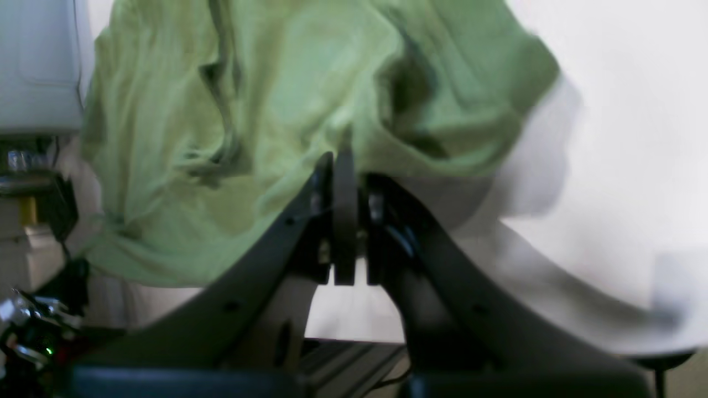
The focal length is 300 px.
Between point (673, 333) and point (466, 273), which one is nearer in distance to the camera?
point (466, 273)

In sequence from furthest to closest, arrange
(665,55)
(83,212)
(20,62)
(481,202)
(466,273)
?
(83,212), (20,62), (481,202), (665,55), (466,273)

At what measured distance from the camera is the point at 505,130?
111 mm

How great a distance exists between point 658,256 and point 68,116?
825 mm

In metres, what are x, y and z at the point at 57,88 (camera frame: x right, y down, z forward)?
(-0.556, -0.207, 0.558)

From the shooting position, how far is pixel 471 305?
0.192 feet

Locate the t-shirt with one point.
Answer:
(276, 111)

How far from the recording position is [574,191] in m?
0.111

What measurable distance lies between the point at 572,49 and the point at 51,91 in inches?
31.22

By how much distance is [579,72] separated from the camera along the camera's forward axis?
0.343ft

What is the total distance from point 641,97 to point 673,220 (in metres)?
0.041

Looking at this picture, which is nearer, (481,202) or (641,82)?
(641,82)

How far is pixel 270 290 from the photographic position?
0.203 ft

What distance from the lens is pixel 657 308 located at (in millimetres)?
100

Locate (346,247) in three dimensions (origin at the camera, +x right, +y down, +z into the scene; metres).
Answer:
(-0.002, 0.015, 0.094)

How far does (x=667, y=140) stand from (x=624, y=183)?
0.017m

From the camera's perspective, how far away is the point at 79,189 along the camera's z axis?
721mm

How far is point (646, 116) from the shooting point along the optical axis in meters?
0.096
